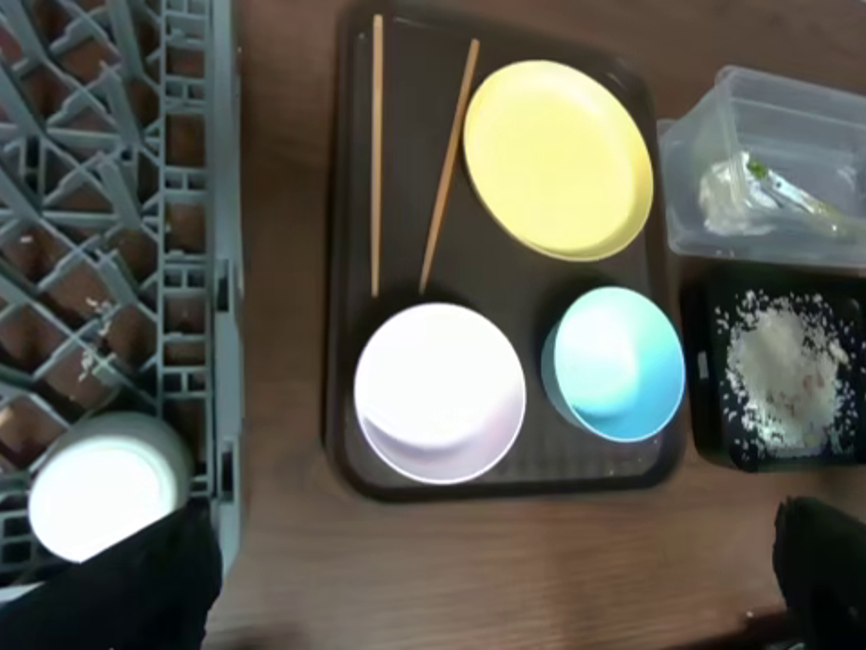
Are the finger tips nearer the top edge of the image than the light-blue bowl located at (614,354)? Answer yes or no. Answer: no
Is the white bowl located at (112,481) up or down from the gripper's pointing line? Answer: down
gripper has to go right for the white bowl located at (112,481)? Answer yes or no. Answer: no
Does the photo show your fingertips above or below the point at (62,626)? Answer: above
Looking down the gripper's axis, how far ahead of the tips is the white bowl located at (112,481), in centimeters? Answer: 14 centimeters
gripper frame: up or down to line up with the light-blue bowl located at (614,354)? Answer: down
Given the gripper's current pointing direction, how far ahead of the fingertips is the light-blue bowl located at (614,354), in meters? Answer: 0.36 meters
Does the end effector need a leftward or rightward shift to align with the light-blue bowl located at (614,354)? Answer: right
